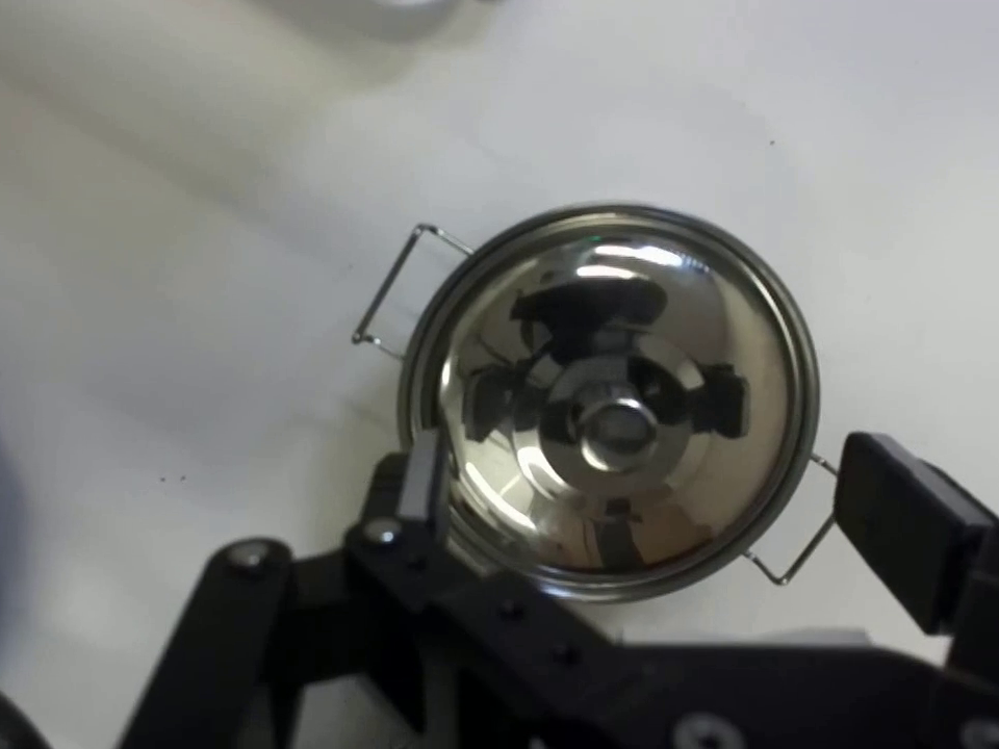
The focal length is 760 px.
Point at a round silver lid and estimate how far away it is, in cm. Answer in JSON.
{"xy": [611, 376], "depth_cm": 17.7}
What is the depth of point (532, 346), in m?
0.179
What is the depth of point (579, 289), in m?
0.175
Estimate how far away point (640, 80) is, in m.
0.201
